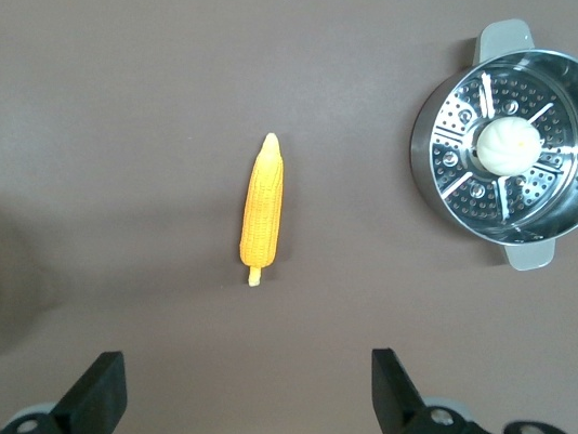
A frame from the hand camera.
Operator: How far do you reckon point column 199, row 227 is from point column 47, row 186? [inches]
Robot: 8.8 inches
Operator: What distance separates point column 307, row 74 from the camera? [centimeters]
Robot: 56.0 centimeters
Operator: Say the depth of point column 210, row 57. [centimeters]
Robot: 55.4 centimeters
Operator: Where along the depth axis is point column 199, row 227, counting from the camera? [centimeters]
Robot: 59.4 centimeters
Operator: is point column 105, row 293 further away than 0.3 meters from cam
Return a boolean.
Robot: true
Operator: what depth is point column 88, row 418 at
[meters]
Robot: 0.120 meters
